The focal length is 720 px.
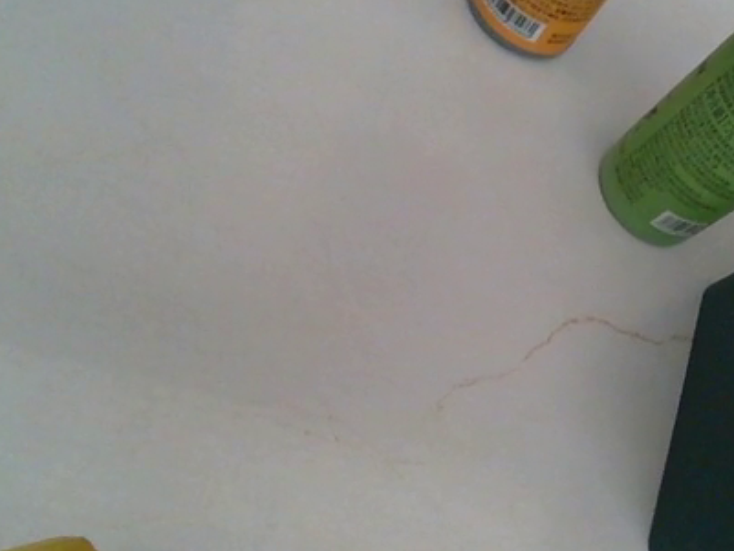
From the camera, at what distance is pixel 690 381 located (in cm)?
25.0

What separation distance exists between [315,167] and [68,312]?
0.089m

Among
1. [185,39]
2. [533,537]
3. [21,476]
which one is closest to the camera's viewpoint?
[21,476]

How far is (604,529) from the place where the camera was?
224 mm

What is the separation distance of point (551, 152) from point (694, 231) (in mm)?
63

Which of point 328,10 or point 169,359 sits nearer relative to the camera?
point 169,359

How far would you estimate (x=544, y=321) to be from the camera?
0.814 ft

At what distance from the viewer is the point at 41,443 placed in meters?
0.191

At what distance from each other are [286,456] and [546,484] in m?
0.084

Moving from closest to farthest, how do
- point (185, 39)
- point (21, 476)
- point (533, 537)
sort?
point (21, 476), point (533, 537), point (185, 39)

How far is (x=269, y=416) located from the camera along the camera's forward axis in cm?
20.9

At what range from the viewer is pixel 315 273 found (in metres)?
0.231

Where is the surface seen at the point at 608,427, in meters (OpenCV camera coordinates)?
(0.083, 0.052, 0.239)

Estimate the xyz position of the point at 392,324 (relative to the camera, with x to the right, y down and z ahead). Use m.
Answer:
(0.009, 0.016, 0.231)

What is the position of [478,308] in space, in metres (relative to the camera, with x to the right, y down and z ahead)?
(0.038, 0.011, 0.243)

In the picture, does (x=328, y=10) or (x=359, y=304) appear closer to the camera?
(x=359, y=304)

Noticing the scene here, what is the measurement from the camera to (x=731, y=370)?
0.230 metres

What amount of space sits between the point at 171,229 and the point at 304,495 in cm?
8.8

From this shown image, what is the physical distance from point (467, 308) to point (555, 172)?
7.3cm

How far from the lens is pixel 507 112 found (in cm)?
28.0

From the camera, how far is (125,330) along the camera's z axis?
8.20 inches

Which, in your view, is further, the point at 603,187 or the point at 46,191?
the point at 603,187

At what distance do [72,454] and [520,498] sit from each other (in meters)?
0.129
